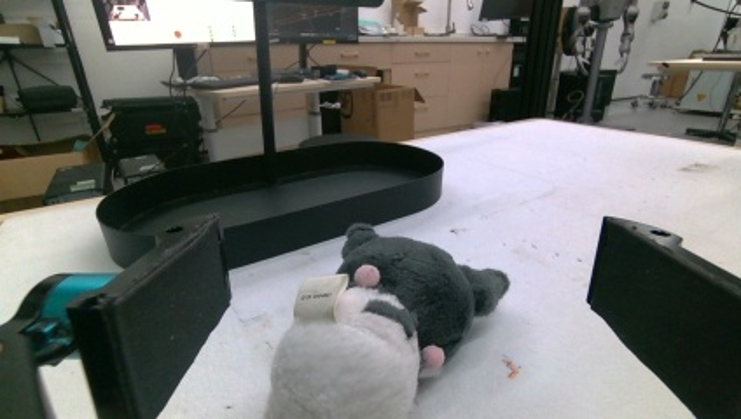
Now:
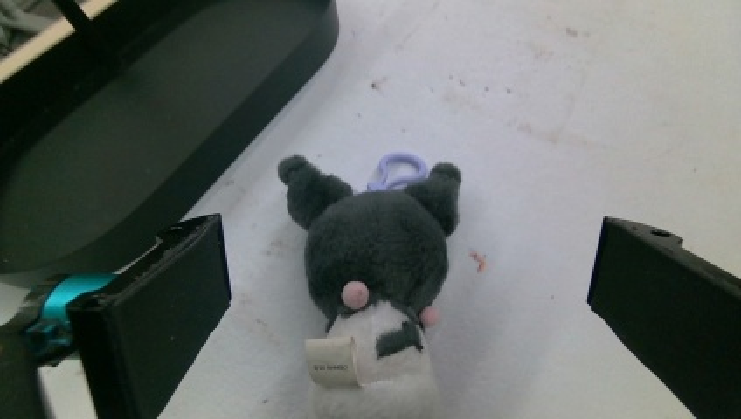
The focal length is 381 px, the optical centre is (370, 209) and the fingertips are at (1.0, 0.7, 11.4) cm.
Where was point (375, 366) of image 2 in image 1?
[356, 314]
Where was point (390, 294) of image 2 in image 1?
[399, 295]
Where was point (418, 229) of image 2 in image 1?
[446, 263]
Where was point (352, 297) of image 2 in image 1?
[363, 272]
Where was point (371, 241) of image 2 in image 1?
[399, 252]
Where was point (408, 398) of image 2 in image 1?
[375, 354]
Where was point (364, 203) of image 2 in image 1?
[404, 237]
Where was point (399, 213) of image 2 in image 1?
[432, 248]
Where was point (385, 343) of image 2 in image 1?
[375, 304]
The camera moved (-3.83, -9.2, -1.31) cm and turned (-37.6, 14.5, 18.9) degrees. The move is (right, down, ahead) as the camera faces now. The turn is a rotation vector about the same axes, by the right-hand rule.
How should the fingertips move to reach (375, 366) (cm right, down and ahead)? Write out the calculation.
Same point in image 1: (356, 314)
Lens distortion: small
Without the rotation = (356, 314) rotated by (37.6, -14.5, -18.9) degrees = (246, 73)
Shift in y = 73 - 366 = -293 px
Pixels from centre = 73 - 209 = -136 px
Depth = (focal length * move down - pixels from centre * move ahead) / shift = (381 * (-9.2) - (-136) * (-1.31)) / (-293) = (-3505.2 - 178.16) / (-293) = -3683.36 / (-293) = 12.6 cm
Right of the camera = (x - centre x) * depth / focal length = (375 - 370) * 12.6 / 381 = 0.2 cm
Down from the camera = (y - centre y) * depth / focal length = (366 - 209) * 12.6 / 381 = 5.2 cm
From the fingertips = (right, down, depth) - fingertips = (0.2, 5.2, 12.6) - (1.0, 0.7, 11.4) = (-0.8, 4.5, 1.2) cm
Between the fingers? no
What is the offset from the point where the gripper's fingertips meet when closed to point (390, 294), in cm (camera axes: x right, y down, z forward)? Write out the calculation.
Same point in image 1: (399, 295)
Lens distortion: small
Without the rotation = (399, 295) rotated by (37.6, -14.5, -18.9) degrees = (282, 37)
Shift in y = 37 - 294 = -257 px
Pixels from centre = 37 - 209 = -172 px
Depth = (focal length * move down - pixels from centre * move ahead) / shift = (381 * (-9.2) - (-172) * (-1.31)) / (-257) = (-3505.2 - 225.32) / (-257) = -3730.52 / (-257) = 14.5 cm
Right of the camera = (x - centre x) * depth / focal length = (390 - 370) * 14.5 / 381 = 0.8 cm
Down from the camera = (y - centre y) * depth / focal length = (294 - 209) * 14.5 / 381 = 3.2 cm
From the fingertips = (right, down, depth) - fingertips = (0.8, 3.2, 14.5) - (1.0, 0.7, 11.4) = (-0.2, 2.5, 3.1) cm
Between the fingers? no
